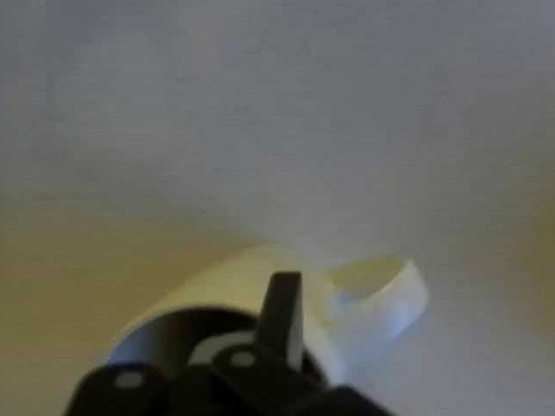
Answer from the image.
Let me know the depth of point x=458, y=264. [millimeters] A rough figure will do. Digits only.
285
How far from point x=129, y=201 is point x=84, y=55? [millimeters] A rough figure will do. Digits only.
68
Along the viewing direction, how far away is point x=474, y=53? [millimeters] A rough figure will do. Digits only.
264
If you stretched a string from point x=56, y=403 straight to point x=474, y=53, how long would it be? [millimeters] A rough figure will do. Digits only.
265
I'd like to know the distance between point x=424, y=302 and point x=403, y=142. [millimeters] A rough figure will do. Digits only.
73
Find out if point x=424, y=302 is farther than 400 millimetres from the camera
No.
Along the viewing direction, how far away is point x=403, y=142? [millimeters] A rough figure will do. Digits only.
278
